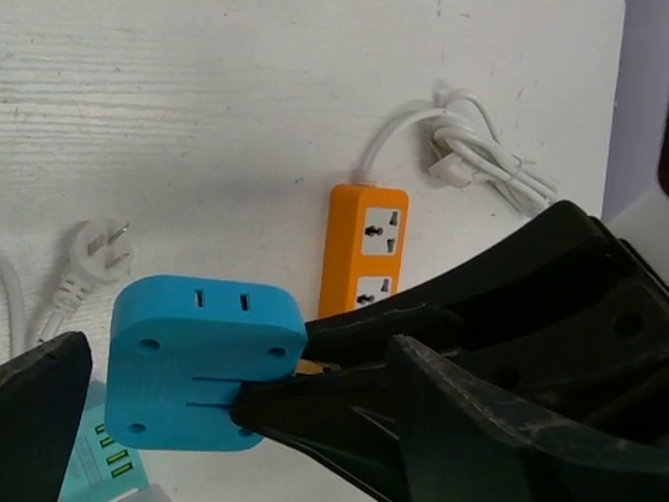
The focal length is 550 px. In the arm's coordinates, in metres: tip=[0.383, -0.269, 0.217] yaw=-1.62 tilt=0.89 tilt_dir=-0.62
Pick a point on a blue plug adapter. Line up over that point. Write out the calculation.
Blue plug adapter: pixel (204, 362)
Spot straight below the gripper: (230, 344)
Error right in the image: about -0.004 m
Error up in the image: about -0.006 m
Image right, in the arm's axes = (cos(yaw), sin(yaw)) = (cos(-1.62), sin(-1.62)) = (-0.049, -0.999)
Image up, in the arm's axes = (-sin(yaw), cos(yaw)) = (0.999, -0.049)
Move = error right * image right + error up * image up = -0.004 * (-0.049, -0.999) + (-0.006) * (0.999, -0.049) = (-0.006, 0.004) m
Target = tip + move = (0.383, -0.269) + (-0.006, 0.004) = (0.377, -0.265) m
Distance to move = sqrt((-0.006)^2 + 0.004^2) = 0.007 m
Lined up before the move (within 0.02 m)? 0.007 < 0.02, so yes
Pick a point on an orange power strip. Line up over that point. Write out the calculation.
Orange power strip: pixel (363, 271)
Spot straight below the gripper: (230, 344)
Error right in the image: about 0.204 m
Error up in the image: about -0.015 m (measured in the arm's xy plane; from this camera angle, the point appears above the landing spot)
Image right, in the arm's axes = (cos(yaw), sin(yaw)) = (cos(-1.62), sin(-1.62)) = (-0.049, -0.999)
Image up, in the arm's axes = (-sin(yaw), cos(yaw)) = (0.999, -0.049)
Move = error right * image right + error up * image up = 0.204 * (-0.049, -0.999) + (-0.015) * (0.999, -0.049) = (-0.025, -0.203) m
Target = tip + move = (0.383, -0.269) + (-0.025, -0.203) = (0.358, -0.472) m
Distance to move = sqrt((-0.025)^2 + (-0.203)^2) = 0.205 m
Lined up before the move (within 0.02 m)? 0.205 >= 0.02, so no
